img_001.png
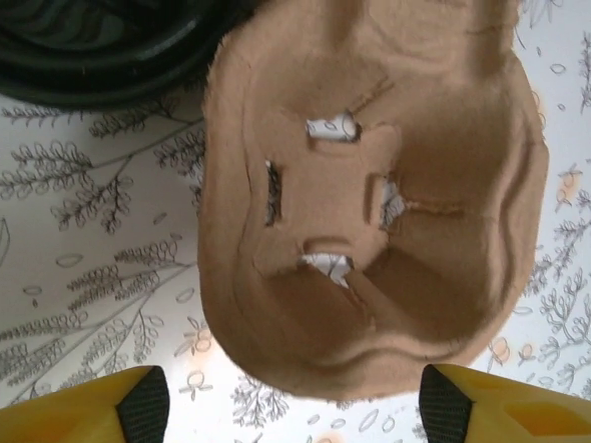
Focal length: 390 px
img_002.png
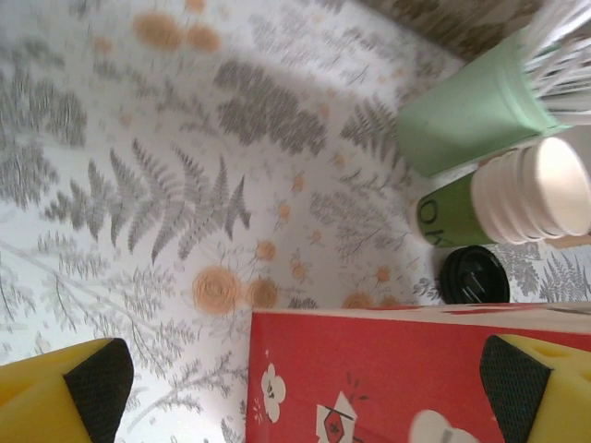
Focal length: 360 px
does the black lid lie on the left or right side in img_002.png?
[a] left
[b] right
b
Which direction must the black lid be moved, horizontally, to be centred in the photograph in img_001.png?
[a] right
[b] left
a
